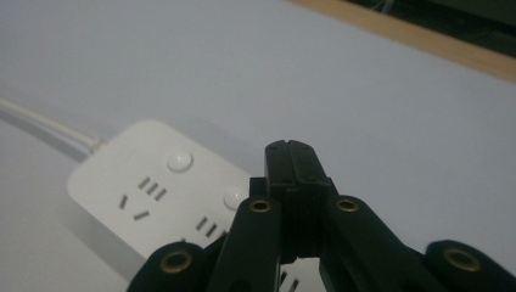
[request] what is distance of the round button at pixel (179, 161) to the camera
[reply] 157 mm.
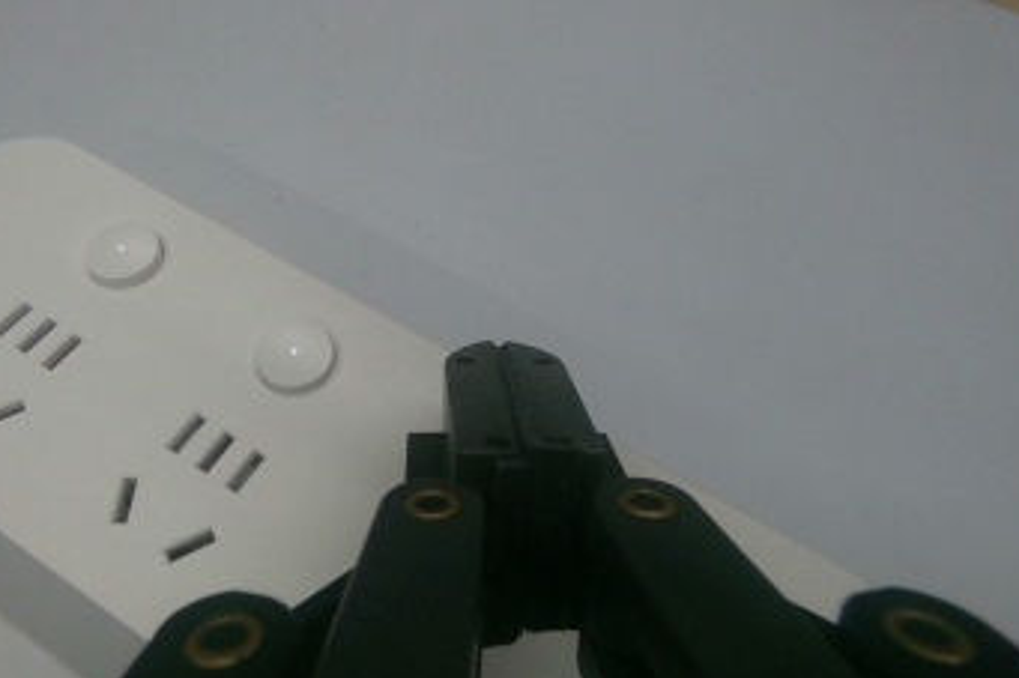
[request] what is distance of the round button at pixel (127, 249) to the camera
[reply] 125 mm.
